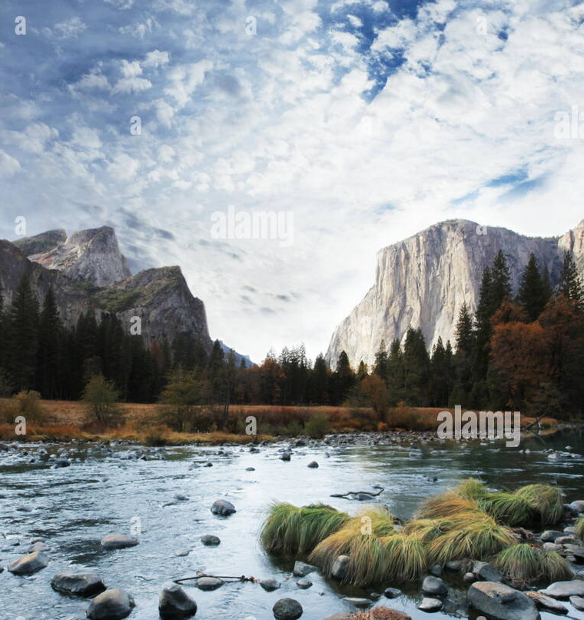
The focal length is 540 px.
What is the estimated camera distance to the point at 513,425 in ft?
207

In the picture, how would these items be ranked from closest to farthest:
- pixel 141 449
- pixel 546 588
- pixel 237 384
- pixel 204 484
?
pixel 546 588
pixel 204 484
pixel 141 449
pixel 237 384

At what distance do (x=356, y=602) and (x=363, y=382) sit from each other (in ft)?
207

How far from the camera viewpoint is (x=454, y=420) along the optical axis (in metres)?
64.4

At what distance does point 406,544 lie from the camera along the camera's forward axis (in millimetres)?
11568

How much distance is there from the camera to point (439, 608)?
956cm

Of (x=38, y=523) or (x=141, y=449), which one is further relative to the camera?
(x=141, y=449)

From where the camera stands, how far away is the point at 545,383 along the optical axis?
210ft

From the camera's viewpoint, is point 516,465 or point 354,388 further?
point 354,388

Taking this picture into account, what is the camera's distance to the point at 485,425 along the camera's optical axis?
2536 inches

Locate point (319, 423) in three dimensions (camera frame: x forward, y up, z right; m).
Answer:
(55.45, -11.06, 2.46)

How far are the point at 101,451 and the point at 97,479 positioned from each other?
505 inches

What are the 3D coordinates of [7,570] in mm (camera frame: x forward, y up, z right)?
(10876, -5131, -5684)

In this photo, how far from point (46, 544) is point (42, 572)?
2275 millimetres

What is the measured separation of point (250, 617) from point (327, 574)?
117 inches

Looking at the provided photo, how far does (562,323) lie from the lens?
66.9 m

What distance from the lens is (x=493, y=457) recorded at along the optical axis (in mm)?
34265

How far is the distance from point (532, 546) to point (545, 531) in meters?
3.70

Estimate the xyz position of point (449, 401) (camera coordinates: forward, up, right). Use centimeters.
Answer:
(8293, -1311, 2256)

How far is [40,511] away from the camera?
16527mm

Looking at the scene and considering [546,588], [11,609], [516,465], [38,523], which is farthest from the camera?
[516,465]

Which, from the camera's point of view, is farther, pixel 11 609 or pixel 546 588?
pixel 546 588

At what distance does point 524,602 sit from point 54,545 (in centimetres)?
988
